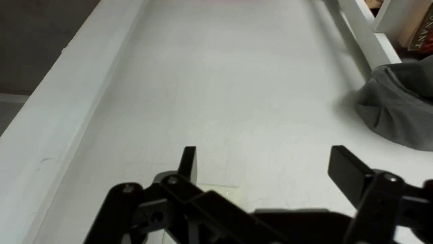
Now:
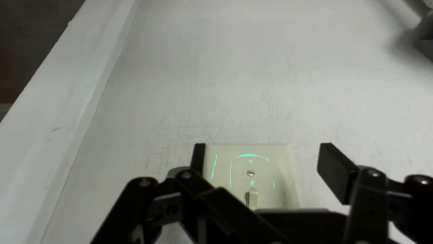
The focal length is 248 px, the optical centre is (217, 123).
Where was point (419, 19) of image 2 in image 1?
[364, 82]
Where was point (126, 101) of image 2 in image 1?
[109, 135]
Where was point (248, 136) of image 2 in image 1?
[208, 177]
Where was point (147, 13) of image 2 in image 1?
[136, 48]
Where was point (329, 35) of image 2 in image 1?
[288, 90]
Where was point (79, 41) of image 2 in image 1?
[71, 73]
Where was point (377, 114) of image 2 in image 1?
[314, 166]
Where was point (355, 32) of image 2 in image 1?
[310, 89]
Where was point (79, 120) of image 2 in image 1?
[66, 152]
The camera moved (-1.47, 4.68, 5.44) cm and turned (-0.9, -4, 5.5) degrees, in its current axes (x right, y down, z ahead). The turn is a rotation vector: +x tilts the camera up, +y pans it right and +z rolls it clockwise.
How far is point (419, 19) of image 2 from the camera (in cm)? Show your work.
In image 1: (364, 82)
Lens distortion: small
Corrected for the turn = (364, 82) rotated by (0.9, 4, -5.5) degrees = (384, 61)
Disparity in y = 61 - 19 = 42 px
Pixels from centre = 61 - 123 = -62 px
Depth = (focal length · move down - pixels from centre · move ahead) / disparity = (248 · 4.68 - (-62) · 5.44) / 42 = (1160.64 - (-337.28)) / 42 = 1497.92 / 42 = 35.7 cm
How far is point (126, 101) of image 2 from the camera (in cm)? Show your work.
In image 1: (109, 135)
Lens distortion: small
Corrected for the turn = (109, 135) rotated by (0.9, 4, -5.5) degrees = (130, 140)
Disparity in y = 140 - 101 = 39 px
Pixels from centre = 140 - 123 = 17 px
Depth = (focal length · move down - pixels from centre · move ahead) / disparity = (248 · 4.68 - 17 · 5.44) / 39 = (1160.64 - 92.48) / 39 = 1068.16 / 39 = 27.4 cm
